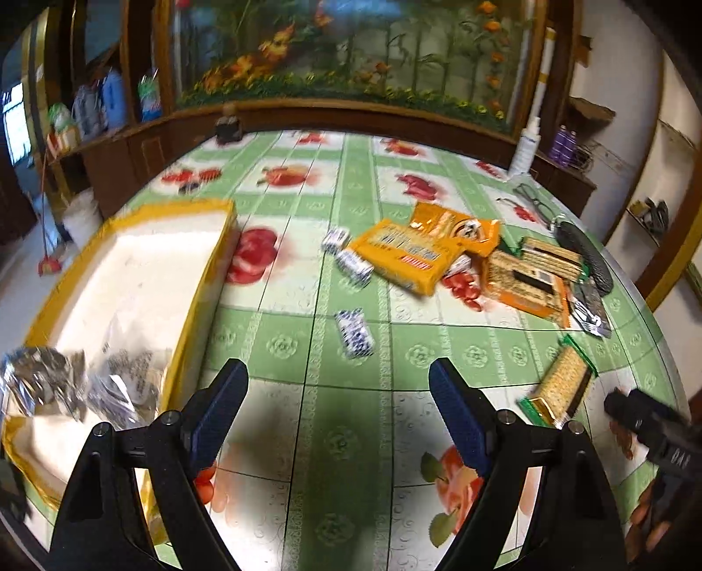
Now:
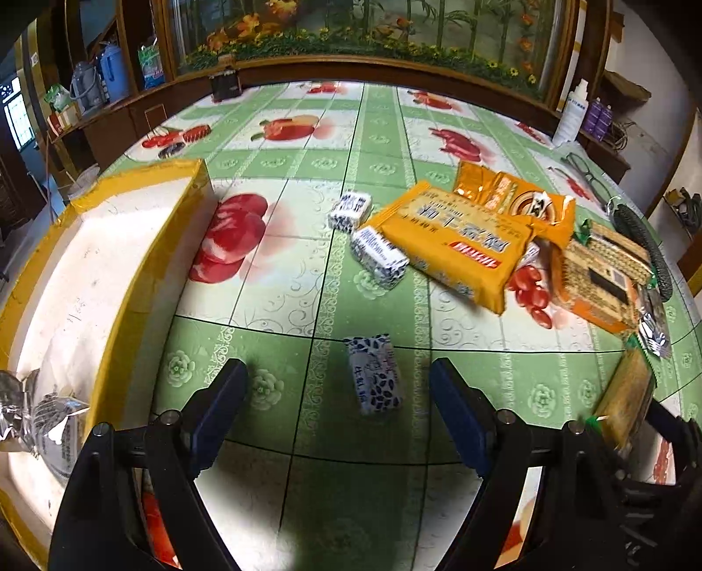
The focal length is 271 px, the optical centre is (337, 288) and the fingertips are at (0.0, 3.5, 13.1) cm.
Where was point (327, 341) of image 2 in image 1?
[324, 317]
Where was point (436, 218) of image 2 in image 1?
[392, 242]
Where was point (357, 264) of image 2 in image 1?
[341, 273]
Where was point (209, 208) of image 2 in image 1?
[235, 236]
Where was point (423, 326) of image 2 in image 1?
[384, 309]
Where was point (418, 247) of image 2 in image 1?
[379, 260]
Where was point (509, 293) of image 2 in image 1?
[445, 288]
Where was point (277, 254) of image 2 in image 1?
[287, 267]
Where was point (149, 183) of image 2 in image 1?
[186, 213]
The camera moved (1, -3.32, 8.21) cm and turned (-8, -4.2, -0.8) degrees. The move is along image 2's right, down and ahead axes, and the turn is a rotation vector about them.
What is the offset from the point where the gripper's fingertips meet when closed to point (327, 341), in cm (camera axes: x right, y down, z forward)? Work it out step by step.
Same point in image 1: (324, 317)
Lens distortion: small
With the camera's turn undone = (324, 317) rotated by (8, 4.2, 0.8) degrees = (344, 279)
Shift in y = 279 - 341 = -62 px
Pixels from centre = 279 - 288 = -9 px
Depth = (focal length * move down - pixels from centre * move ahead) / shift = (271 * (-3.32) - (-9) * 8.21) / (-62) = (-899.72 - (-73.89)) / (-62) = -825.83 / (-62) = 13.3 cm
Right of the camera = (x - centre x) * depth / focal length = (327 - 337) * 13.3 / 271 = -0.5 cm
Down from the camera = (y - centre y) * depth / focal length = (341 - 288) * 13.3 / 271 = 2.6 cm
From the fingertips = (right, down, depth) - fingertips = (-0.5, 2.6, 13.3) - (0.0, 3.5, 13.1) = (-0.5, -0.9, 0.2) cm
Between the fingers? yes
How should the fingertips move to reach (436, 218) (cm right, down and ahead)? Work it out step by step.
Same point in image 1: (392, 242)
Lens distortion: too large to triangulate
Estimated depth ≈ 15.2 cm
Right of the camera ≈ 6.0 cm
Down from the camera ≈ -4.2 cm
From the fingertips = (right, down, depth) - fingertips = (6.0, -4.2, 15.2) - (0.0, 3.5, 13.1) = (6.0, -7.7, 2.1) cm
Between the fingers? no
